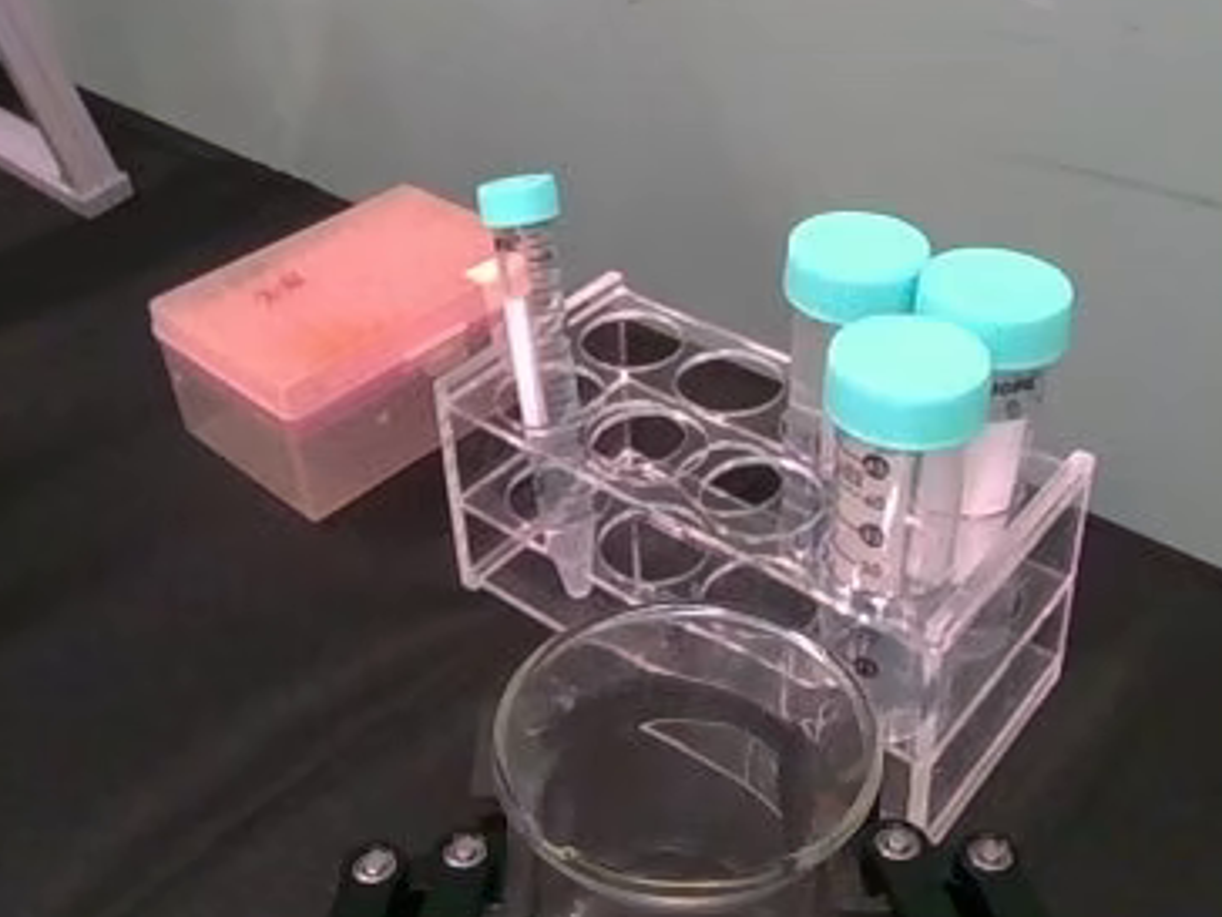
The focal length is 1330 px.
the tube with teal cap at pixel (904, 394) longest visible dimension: 60 millimetres
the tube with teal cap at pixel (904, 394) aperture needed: 27 millimetres
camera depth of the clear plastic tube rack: 331 millimetres
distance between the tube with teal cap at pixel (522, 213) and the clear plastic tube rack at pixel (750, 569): 108 millimetres
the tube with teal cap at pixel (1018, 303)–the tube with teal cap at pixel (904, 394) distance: 41 millimetres
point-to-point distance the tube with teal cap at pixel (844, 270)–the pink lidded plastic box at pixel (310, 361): 182 millimetres
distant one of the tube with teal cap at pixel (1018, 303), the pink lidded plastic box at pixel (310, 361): the pink lidded plastic box
